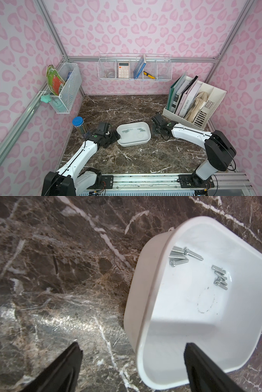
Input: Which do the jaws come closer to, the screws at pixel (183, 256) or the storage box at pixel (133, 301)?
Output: Closest is the storage box.
